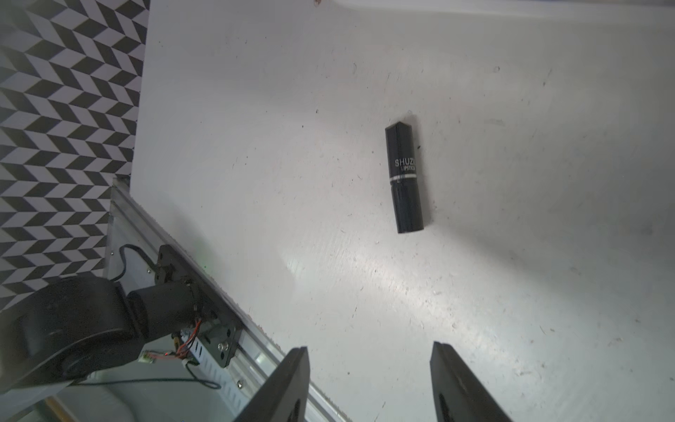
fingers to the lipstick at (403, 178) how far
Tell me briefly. About 11.2 cm straight-line.
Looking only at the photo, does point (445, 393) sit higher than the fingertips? No.
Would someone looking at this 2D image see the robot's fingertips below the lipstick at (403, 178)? Yes.
